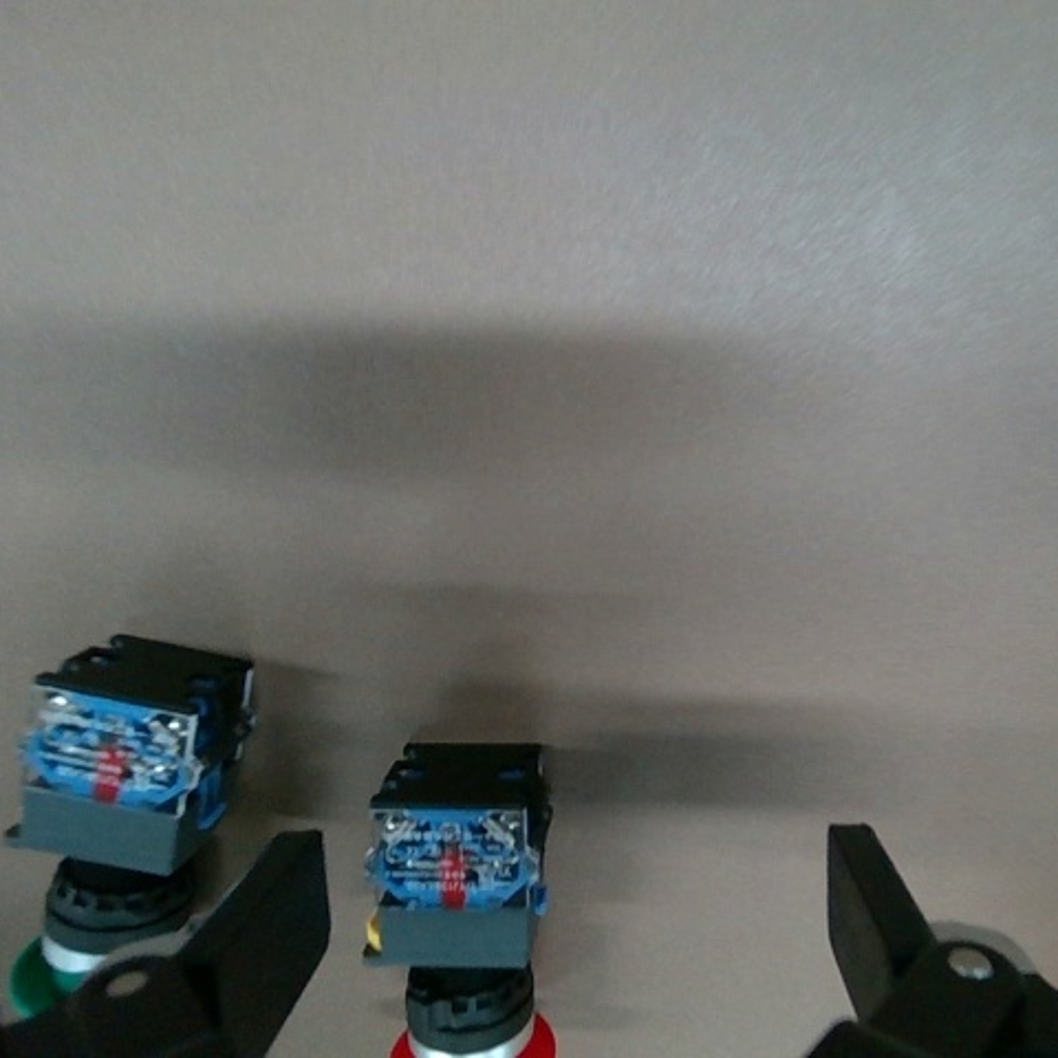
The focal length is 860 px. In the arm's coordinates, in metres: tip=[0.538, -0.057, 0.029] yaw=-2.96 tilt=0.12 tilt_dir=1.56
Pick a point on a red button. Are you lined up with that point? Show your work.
Red button: pixel (457, 856)
Spot straight below the gripper: (589, 752)
Gap right in the image ≈ -0.025 m
Gap up in the image ≈ -0.010 m
Image right, in the arm's axes = (cos(yaw), sin(yaw)) = (cos(-2.96), sin(-2.96)) = (-0.984, -0.181)
Image up, in the arm's axes = (-sin(yaw), cos(yaw)) = (0.181, -0.984)
Move = gap right × image right + gap up × image up = -0.025 × (-0.984, -0.181) + (-0.010) × (0.181, -0.984) = (0.023, 0.014) m
Goal = tip + move = (0.538, -0.057) + (0.023, 0.014) = (0.561, -0.043) m
Length of the move = √(0.023² + 0.014²) = 0.027 m
Lined up (within 0.02 m)? 0.027 ≥ 0.02, so no
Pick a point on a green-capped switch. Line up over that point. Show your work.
Green-capped switch: pixel (120, 774)
Spot straight below the gripper: (589, 752)
Gap right in the image ≈ -0.094 m
Gap up in the image ≈ 0.009 m (measured in the arm's xy plane; from this camera angle, the point appears below the landing spot)
Image right, in the arm's axes = (cos(yaw), sin(yaw)) = (cos(-2.96), sin(-2.96)) = (-0.984, -0.181)
Image up, in the arm's axes = (-sin(yaw), cos(yaw)) = (0.181, -0.984)
Move = gap right × image right + gap up × image up = -0.094 × (-0.984, -0.181) + 0.009 × (0.181, -0.984) = (0.094, 0.008) m
Goal = tip + move = (0.538, -0.057) + (0.094, 0.008) = (0.632, -0.049) m
Length of the move = √(0.094² + 0.008²) = 0.094 m
Already lined up (within 0.02 m)? 0.094 ≥ 0.02, so no
